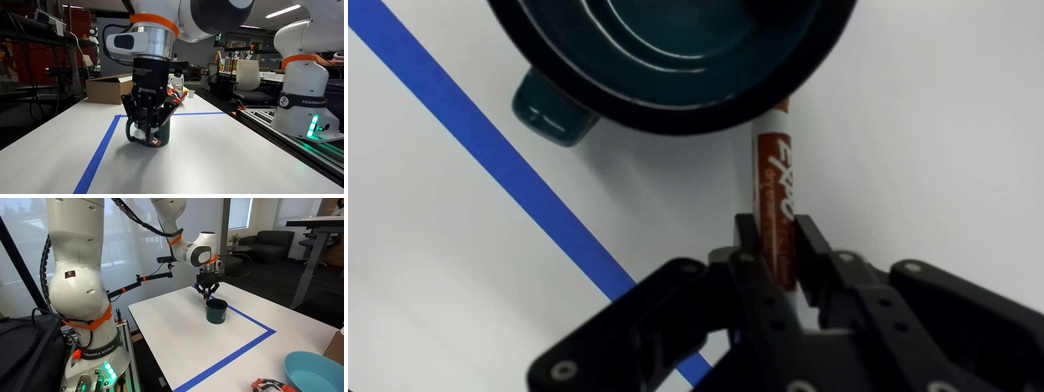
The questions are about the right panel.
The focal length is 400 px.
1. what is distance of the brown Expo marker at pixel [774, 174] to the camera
6.3 in
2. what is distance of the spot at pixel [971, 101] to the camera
8.1 in
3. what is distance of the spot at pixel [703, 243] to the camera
9.8 in
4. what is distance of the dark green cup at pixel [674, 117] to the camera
4.9 in
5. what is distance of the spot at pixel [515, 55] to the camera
8.1 in
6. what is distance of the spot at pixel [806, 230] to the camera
5.9 in
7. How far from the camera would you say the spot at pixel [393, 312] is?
11.3 in
